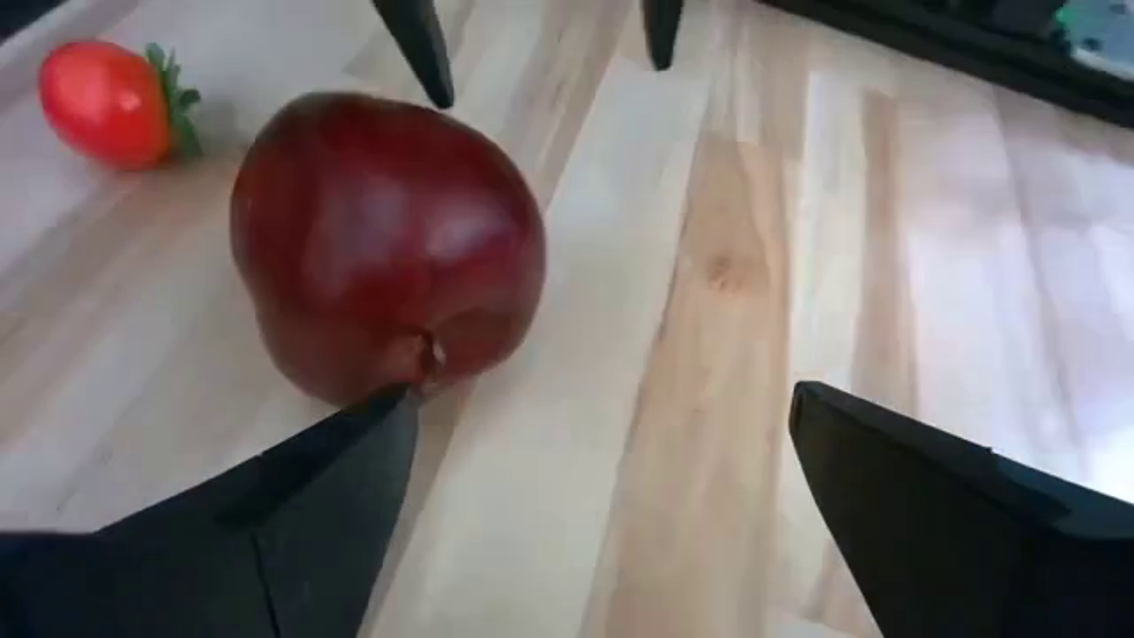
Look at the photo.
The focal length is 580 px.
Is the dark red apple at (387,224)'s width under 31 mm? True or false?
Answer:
False
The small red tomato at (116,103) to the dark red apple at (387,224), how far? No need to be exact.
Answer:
They're about 106 mm apart.
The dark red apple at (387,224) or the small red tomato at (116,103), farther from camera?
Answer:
The farther one is the small red tomato.
